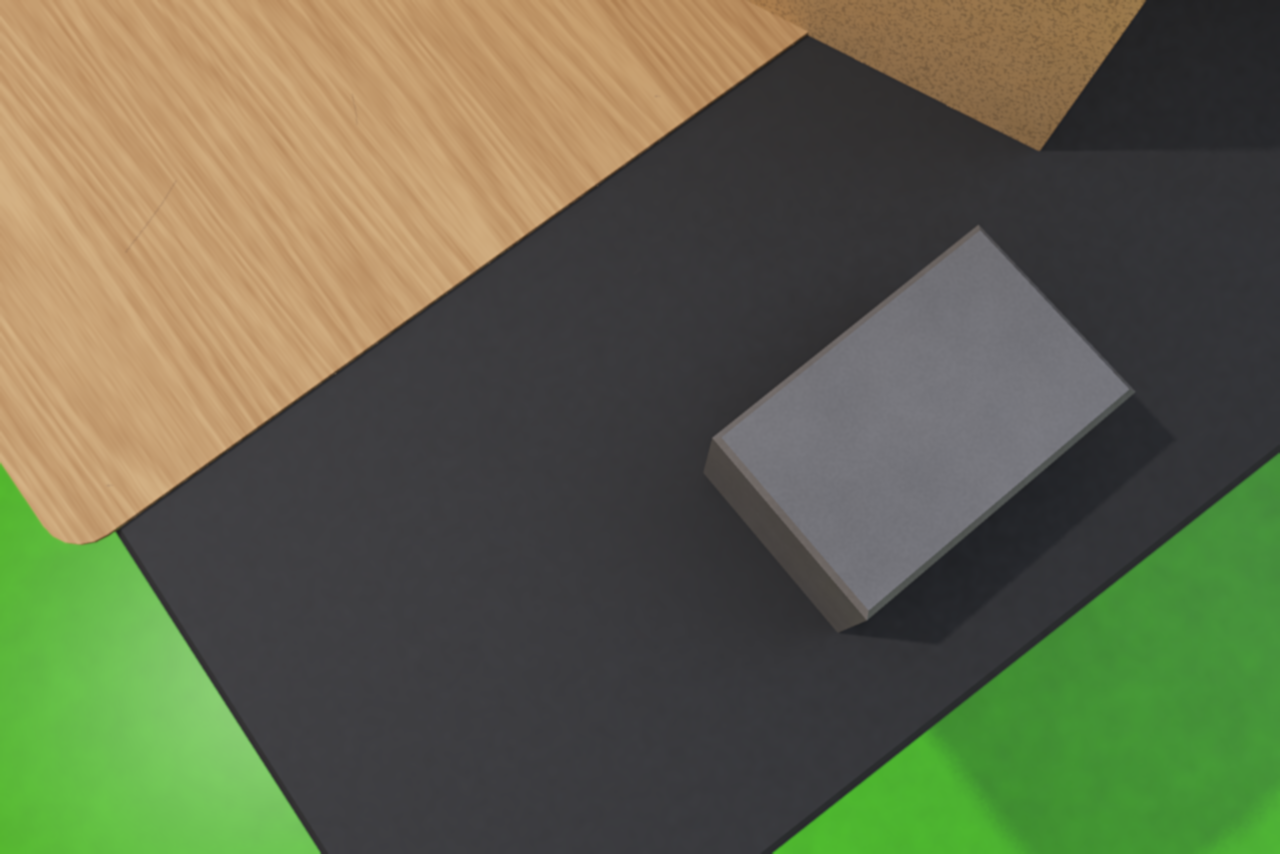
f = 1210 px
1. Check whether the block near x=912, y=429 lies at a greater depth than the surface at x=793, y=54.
no
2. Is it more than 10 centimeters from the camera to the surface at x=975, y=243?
yes
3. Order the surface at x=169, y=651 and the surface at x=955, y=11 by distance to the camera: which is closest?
the surface at x=955, y=11
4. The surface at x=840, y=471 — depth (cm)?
around 26.0 centimeters
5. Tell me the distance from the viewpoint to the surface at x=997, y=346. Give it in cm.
around 26.6 centimeters
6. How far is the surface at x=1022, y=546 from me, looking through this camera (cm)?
around 29.7 centimeters
